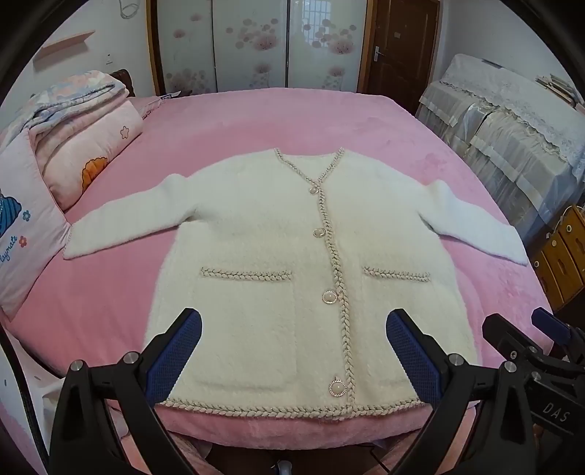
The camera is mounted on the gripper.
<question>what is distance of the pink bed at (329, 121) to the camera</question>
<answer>31.4 in.</answer>
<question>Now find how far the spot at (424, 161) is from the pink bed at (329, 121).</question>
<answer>16.1 in.</answer>
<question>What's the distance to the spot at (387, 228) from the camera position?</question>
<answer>16.2 in.</answer>
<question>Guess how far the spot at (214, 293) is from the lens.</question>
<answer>12.6 in.</answer>
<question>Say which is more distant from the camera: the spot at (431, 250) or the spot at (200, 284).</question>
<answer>The spot at (431, 250).</answer>
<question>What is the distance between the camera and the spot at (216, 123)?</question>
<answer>31.1 in.</answer>
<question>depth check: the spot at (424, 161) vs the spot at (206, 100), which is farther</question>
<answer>The spot at (206, 100).</answer>
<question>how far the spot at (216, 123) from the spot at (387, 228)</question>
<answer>30.9 in.</answer>
